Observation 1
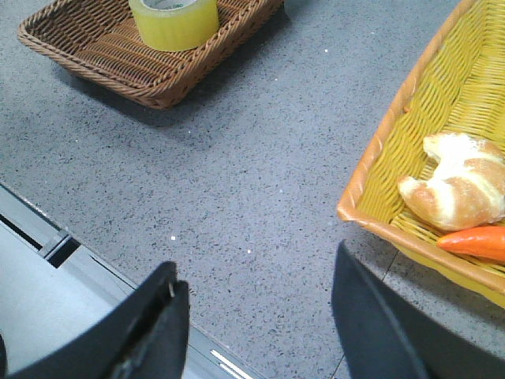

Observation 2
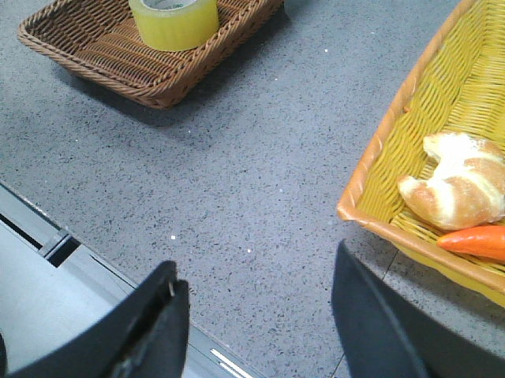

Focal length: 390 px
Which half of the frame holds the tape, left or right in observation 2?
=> left
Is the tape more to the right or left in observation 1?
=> left
